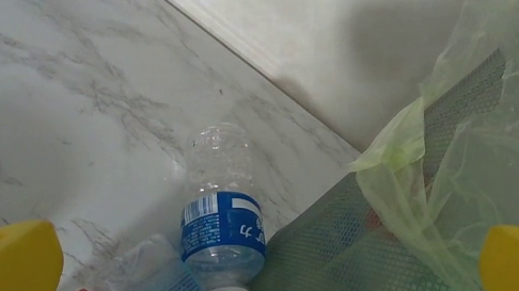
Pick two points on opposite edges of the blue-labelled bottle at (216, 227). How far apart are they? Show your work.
Actual size ≈ 6.0 cm
Opposite edges: (182, 227), (262, 227)
Size in pixels = 262 - 182 = 80 px
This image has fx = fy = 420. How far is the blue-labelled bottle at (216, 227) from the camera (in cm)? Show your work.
Distance from the camera = focal length · actual size / size in pixels = 420 · 6.0 / 80 = 31.5 cm
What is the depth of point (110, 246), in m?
0.299
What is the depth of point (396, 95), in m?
0.573
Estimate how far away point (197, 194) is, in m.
0.324
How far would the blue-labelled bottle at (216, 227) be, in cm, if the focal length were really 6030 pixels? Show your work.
Distance from the camera = focal length · actual size / size in pixels = 6030 · 6.0 / 80 = 452.2 cm
